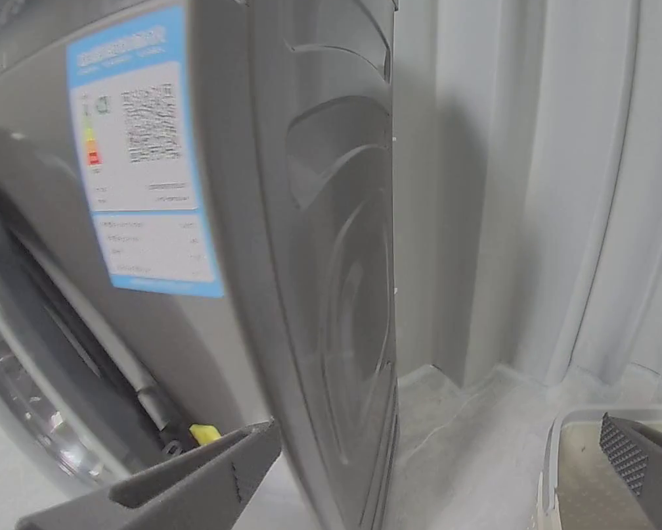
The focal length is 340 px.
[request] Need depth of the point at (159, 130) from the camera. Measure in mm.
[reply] 118 mm
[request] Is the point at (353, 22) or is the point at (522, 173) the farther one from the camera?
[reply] the point at (522, 173)
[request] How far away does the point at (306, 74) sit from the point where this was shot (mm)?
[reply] 175 mm
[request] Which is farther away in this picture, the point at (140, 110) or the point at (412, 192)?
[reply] the point at (412, 192)
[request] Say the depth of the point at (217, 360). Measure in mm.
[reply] 165 mm
